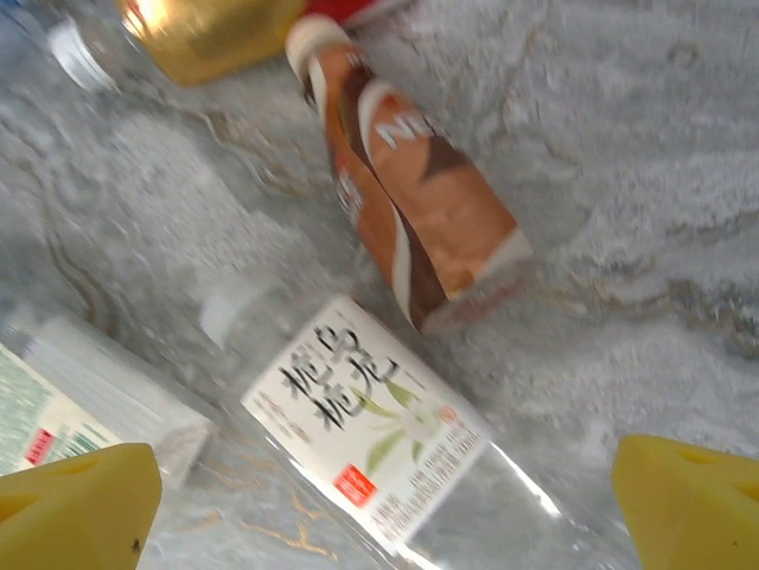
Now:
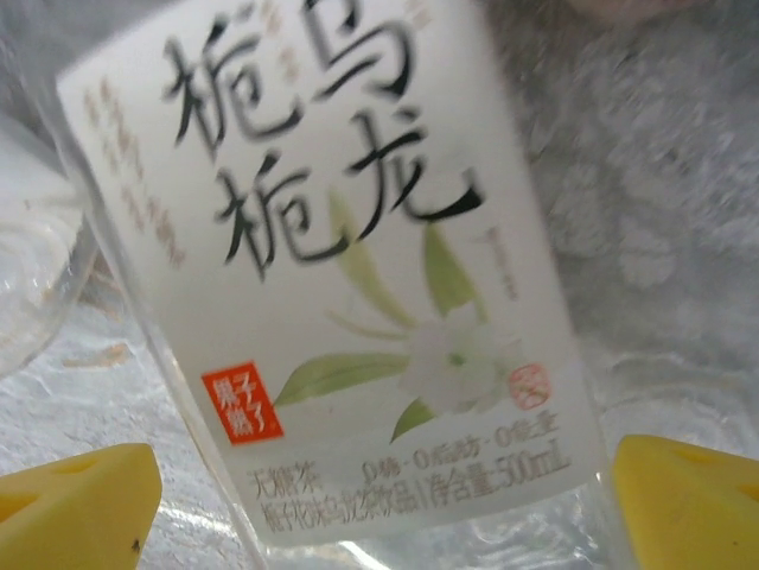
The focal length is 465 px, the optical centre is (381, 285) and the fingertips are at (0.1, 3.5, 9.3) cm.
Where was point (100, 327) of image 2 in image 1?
[203, 500]
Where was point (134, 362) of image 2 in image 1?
[222, 523]
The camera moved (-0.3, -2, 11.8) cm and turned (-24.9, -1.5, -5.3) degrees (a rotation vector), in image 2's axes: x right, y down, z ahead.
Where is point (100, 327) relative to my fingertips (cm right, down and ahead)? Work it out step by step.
In image 1: (203, 500)
Lens distortion: small
With the camera's turn undone = (203, 500) rotated by (24.9, 1.5, 5.3) degrees = (223, 269)
Parallax in x = 223 - 100 = 123 px
Pixels from centre = 223 - 381 = -158 px
Depth = (focal length × move right - pixels from centre × move ahead) / parallax = (465 × (-0.3) - (-158) × 11.8) / 123 = (-139.5 - (-1864.4)) / 123 = 1724.9 / 123 = 14.0 cm
Right of the camera = (x - centre x) × depth / focal length = (100 - 381) × 14.0 / 465 = -8.5 cm
Down from the camera = (y - centre y) × depth / focal length = (327 - 285) × 14.0 / 465 = 1.3 cm
Offset = (right, down, depth) - fingertips = (-8.5, 1.3, 14.0) - (0.1, 3.5, 9.3) = (-8.6, -2.2, 4.7) cm
Between the fingers? no
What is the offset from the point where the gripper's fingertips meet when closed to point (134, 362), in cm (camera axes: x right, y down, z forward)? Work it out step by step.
In image 1: (222, 523)
Lens distortion: small
With the camera's turn undone = (222, 523) rotated by (24.9, 1.5, 5.3) degrees = (241, 289)
Parallax in x = 241 - 134 = 107 px
Pixels from centre = 241 - 381 = -140 px
Depth = (focal length × move right - pixels from centre × move ahead) / parallax = (465 × (-0.3) - (-140) × 11.8) / 107 = (-139.5 - (-1652)) / 107 = 1512.5 / 107 = 14.1 cm
Right of the camera = (x - centre x) × depth / focal length = (134 - 381) × 14.1 / 465 = -7.5 cm
Down from the camera = (y - centre y) × depth / focal length = (362 - 285) × 14.1 / 465 = 2.3 cm
Offset = (right, down, depth) - fingertips = (-7.5, 2.3, 14.1) - (0.1, 3.5, 9.3) = (-7.6, -1.2, 4.8) cm
Between the fingers? no
